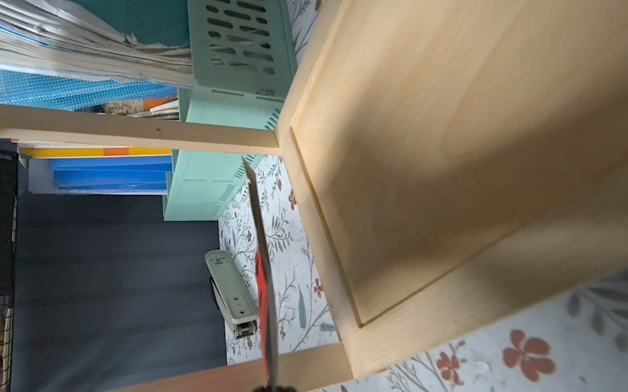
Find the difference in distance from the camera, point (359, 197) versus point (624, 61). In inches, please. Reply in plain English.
Depth-wise, point (359, 197) exceeds point (624, 61) by 3.5 in.
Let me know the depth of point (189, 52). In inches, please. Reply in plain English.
The z-distance from the camera to point (189, 52) is 9.5 in.
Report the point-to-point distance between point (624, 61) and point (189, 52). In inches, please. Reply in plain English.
Straight-line distance, point (624, 61) to point (189, 52): 9.5 in.
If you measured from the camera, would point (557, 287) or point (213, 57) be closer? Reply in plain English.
Between point (213, 57) and point (557, 287), the nearer to the camera turns out to be point (557, 287).
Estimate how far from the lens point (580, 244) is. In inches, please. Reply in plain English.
The z-distance from the camera to point (580, 244) is 3.5 in.
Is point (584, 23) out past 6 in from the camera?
No
